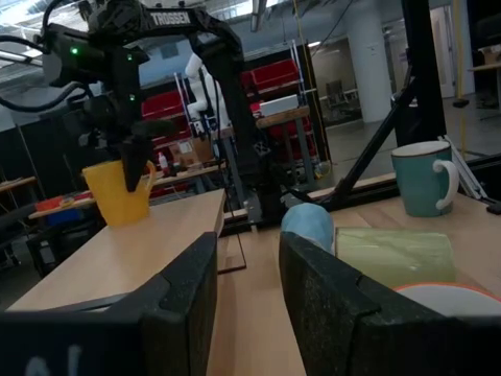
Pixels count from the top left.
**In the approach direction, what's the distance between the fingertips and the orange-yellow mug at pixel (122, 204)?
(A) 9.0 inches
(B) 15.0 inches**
(B) 15.0 inches

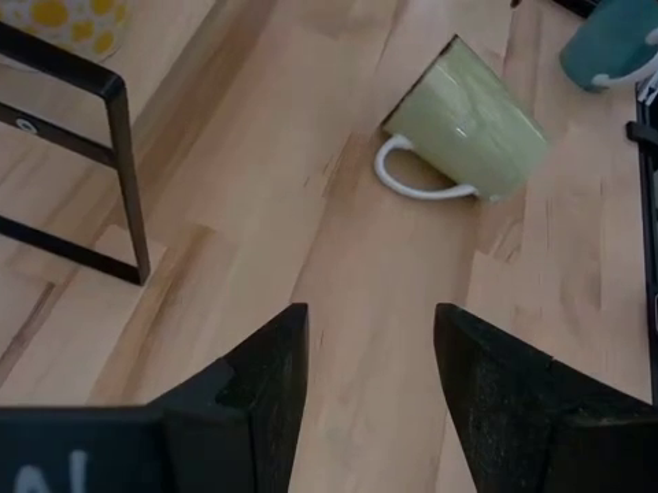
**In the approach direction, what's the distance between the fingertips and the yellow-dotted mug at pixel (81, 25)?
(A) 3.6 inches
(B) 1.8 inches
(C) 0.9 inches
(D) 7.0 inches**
(A) 3.6 inches

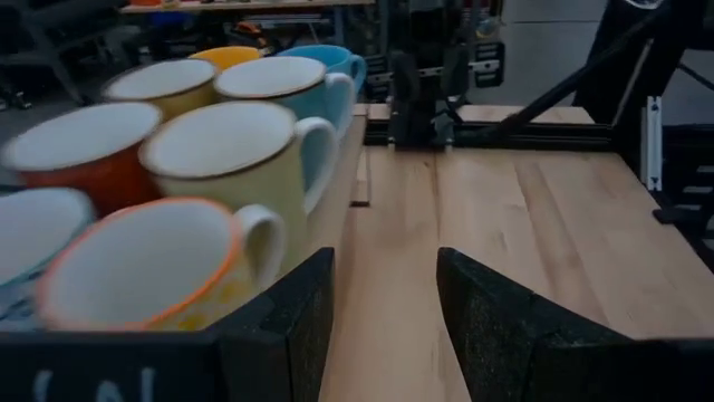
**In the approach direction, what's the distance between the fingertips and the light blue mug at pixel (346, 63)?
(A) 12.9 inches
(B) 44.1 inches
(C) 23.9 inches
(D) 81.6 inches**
(A) 12.9 inches

